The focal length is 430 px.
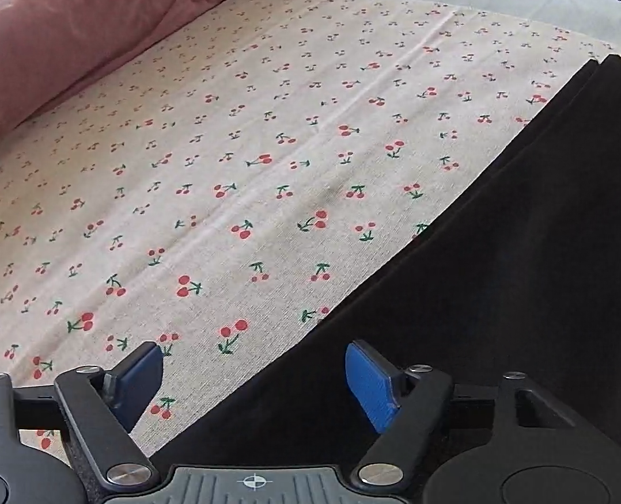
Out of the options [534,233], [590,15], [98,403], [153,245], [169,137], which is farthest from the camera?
[590,15]

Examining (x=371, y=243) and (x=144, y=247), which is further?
(x=144, y=247)

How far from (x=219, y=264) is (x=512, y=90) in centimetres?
25.3

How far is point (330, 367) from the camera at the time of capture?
161mm

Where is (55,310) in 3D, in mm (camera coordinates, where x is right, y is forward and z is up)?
(-151, 224, -36)

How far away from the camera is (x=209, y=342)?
19.6 cm

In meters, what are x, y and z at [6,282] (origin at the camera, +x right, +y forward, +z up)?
(-0.217, 0.254, -0.023)

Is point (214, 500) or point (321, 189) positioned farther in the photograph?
point (321, 189)

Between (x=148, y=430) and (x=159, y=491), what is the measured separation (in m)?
0.13

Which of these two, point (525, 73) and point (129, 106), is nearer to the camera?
point (525, 73)

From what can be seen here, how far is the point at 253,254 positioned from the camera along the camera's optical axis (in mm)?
229

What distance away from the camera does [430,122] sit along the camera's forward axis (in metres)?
0.28

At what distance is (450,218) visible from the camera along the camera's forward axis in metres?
0.21

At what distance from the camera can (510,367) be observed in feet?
0.52

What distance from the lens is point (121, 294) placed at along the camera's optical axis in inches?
8.81

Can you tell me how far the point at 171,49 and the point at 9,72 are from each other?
216 millimetres

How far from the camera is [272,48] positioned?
420 mm

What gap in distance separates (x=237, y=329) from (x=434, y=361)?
0.09 metres

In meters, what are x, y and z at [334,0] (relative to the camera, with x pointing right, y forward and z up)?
(0.040, 0.497, 0.327)

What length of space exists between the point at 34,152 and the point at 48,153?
0.112 feet

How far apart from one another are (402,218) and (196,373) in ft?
0.43

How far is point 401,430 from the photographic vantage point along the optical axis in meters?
0.08

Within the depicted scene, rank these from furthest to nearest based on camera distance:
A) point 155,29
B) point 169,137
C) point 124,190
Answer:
point 155,29, point 169,137, point 124,190
